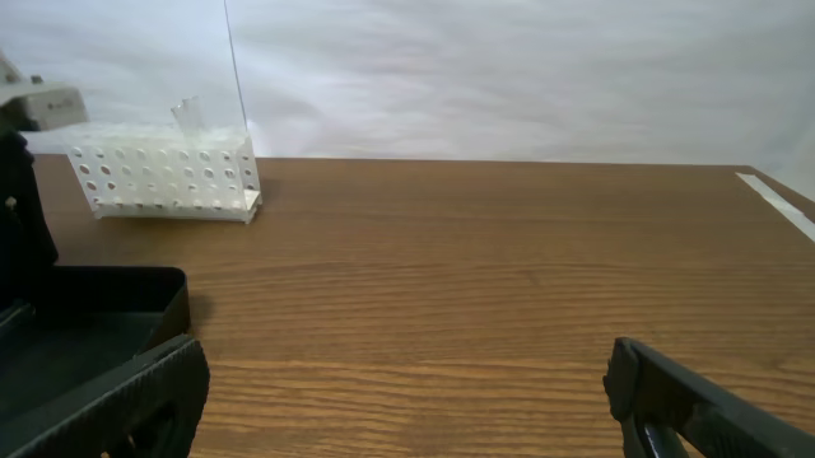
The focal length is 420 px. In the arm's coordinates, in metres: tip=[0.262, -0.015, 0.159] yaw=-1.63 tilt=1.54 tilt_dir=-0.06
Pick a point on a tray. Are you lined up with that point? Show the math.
Tray: pixel (88, 317)
Going straight down, the gripper lands: below the image
Error right in the image ≈ -0.259 m
Error up in the image ≈ 0.181 m
Image right, in the arm's axes = (cos(yaw), sin(yaw)) = (cos(-1.63), sin(-1.63)) = (-0.059, -0.998)
Image up, in the arm's axes = (-sin(yaw), cos(yaw)) = (0.998, -0.059)
Move = error right × image right + error up × image up = -0.259 × (-0.059, -0.998) + 0.181 × (0.998, -0.059) = (0.196, 0.248) m
Goal = tip + move = (0.262, -0.015) + (0.196, 0.248) = (0.458, 0.233) m
Distance to move = √(0.196² + 0.248²) = 0.316 m
Lined up (within 0.02 m)? 0.316 ≥ 0.02, so no
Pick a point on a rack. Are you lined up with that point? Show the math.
Rack: pixel (167, 178)
Going straight down, the gripper lands: below the image
Error right in the image ≈ -0.260 m
Error up in the image ≈ 0.338 m
Image right, in the arm's axes = (cos(yaw), sin(yaw)) = (cos(-1.63), sin(-1.63)) = (-0.059, -0.998)
Image up, in the arm's axes = (-sin(yaw), cos(yaw)) = (0.998, -0.059)
Move = error right × image right + error up × image up = -0.260 × (-0.059, -0.998) + 0.338 × (0.998, -0.059) = (0.353, 0.240) m
Goal = tip + move = (0.262, -0.015) + (0.353, 0.240) = (0.615, 0.225) m
Distance to move = √(0.353² + 0.240²) = 0.427 m
Lined up (within 0.02 m)? 0.427 ≥ 0.02, so no
